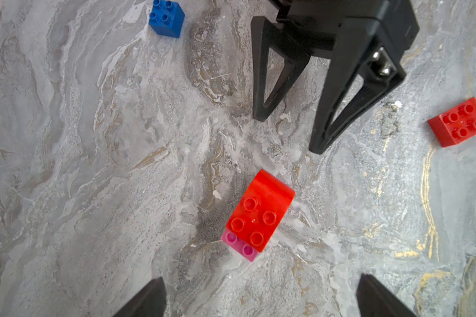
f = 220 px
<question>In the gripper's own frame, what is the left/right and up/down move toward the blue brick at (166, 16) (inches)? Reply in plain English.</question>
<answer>4.5in left and 4.5in up to line up with the blue brick at (166, 16).</answer>
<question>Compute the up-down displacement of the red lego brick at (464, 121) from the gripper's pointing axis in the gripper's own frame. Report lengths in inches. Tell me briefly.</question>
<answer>Around 1.0in up, I think.</answer>
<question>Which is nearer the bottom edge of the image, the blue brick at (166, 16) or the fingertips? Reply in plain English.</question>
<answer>The fingertips are nearer the bottom of the image than the blue brick at (166, 16).</answer>
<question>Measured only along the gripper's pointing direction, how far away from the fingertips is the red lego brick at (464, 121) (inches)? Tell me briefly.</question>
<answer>5.8in ahead.</answer>
